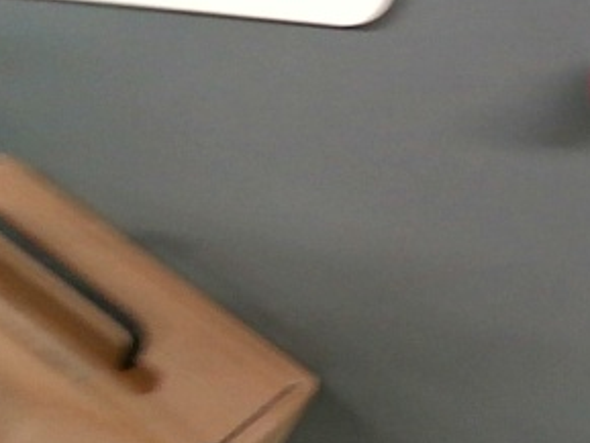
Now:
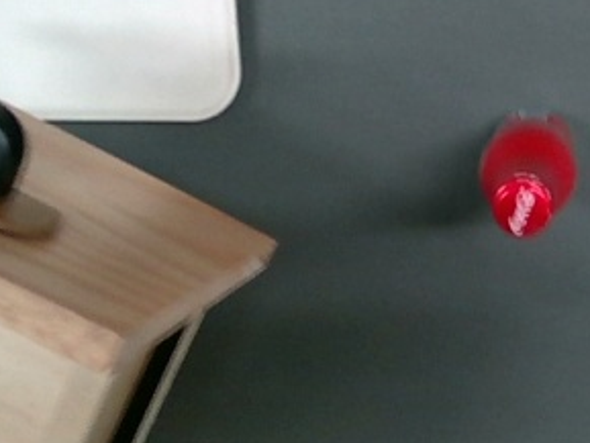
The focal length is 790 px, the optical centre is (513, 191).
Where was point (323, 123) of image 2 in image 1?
[458, 40]
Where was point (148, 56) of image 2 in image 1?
out of view
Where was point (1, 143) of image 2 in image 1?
moved
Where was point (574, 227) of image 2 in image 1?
out of view
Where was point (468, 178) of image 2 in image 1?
[582, 104]
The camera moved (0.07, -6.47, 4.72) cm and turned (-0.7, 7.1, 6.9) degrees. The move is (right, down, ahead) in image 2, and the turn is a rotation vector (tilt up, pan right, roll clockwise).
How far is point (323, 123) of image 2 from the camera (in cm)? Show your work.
In image 1: (458, 40)
Lens distortion: small
With the camera's turn undone = (458, 40) rotated by (0.7, -7.1, -6.9) degrees = (339, 41)
Parallax in y = 41 - 123 = -82 px
Pixels from centre = 41 - 191 = -150 px
Depth = (focal length × move down - pixels from centre × move ahead) / parallax = (790 × (-6.47) - (-150) × 4.72) / (-82) = (-5111.3 - (-708)) / (-82) = -4403.3 / (-82) = 53.7 cm
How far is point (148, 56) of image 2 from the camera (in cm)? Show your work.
In image 1: out of view, so can't triangulate
Depth ≈ 53.1 cm
